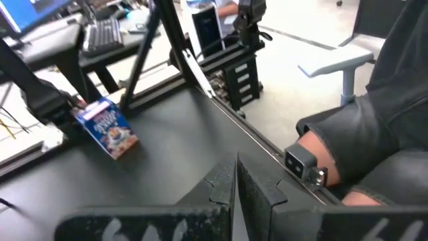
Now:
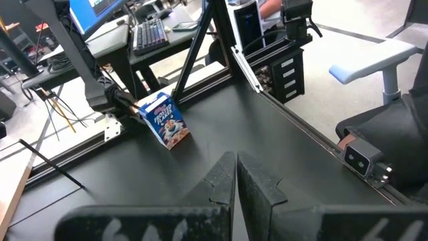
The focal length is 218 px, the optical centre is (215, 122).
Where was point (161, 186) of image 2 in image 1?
[103, 199]
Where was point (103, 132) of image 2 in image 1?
[42, 142]
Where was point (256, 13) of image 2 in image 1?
[214, 17]
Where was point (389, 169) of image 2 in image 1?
[321, 173]
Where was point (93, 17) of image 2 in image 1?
[34, 14]
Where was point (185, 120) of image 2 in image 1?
[133, 127]
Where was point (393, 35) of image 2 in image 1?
[343, 44]
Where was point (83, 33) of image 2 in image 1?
[18, 31]
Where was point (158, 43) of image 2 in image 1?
[111, 45]
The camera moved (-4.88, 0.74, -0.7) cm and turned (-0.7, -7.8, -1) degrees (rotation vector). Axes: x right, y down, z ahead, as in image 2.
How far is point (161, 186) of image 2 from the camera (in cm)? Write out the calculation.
In image 1: (103, 199)
Lens distortion: small
Without the rotation = (103, 199) rotated by (0.7, 7.8, 1) degrees = (137, 190)
Disparity in x = 137 - 161 = -24 px
Pixels from centre = 137 - 215 = -78 px
Depth = (focal length × move right - pixels from centre × move ahead) / disparity = (218 × (-4.88) - (-78) × (-0.7)) / (-24) = (-1063.84 - 54.6) / (-24) = -1118.44 / (-24) = 46.6 cm
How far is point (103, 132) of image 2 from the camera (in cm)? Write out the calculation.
In image 1: (42, 142)
Lens distortion: small
Without the rotation = (42, 142) rotated by (0.7, 7.8, 1) degrees = (86, 135)
Disparity in x = 86 - 103 = -17 px
Pixels from centre = 86 - 215 = -129 px
Depth = (focal length × move right - pixels from centre × move ahead) / disparity = (218 × (-4.88) - (-129) × (-0.7)) / (-17) = (-1063.84 - 90.3) / (-17) = -1154.14 / (-17) = 67.9 cm
